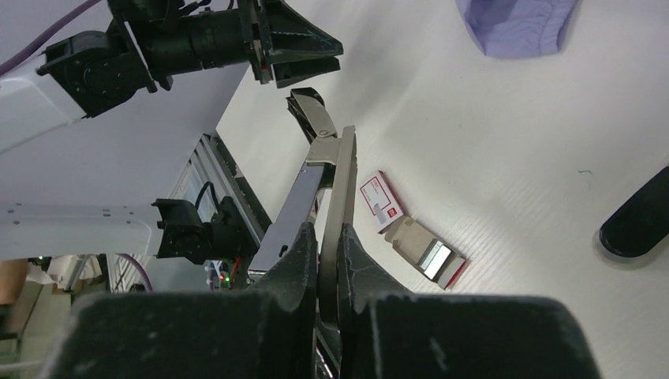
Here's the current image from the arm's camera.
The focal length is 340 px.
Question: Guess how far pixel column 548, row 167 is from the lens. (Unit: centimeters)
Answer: 30.5 centimeters

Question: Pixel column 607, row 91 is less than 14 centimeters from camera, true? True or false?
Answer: False

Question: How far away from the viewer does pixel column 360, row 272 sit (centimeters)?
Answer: 8.9 centimeters

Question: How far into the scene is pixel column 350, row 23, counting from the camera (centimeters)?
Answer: 51.9 centimeters

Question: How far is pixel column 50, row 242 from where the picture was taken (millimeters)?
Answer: 400 millimeters

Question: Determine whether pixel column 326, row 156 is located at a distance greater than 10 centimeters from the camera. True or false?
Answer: True

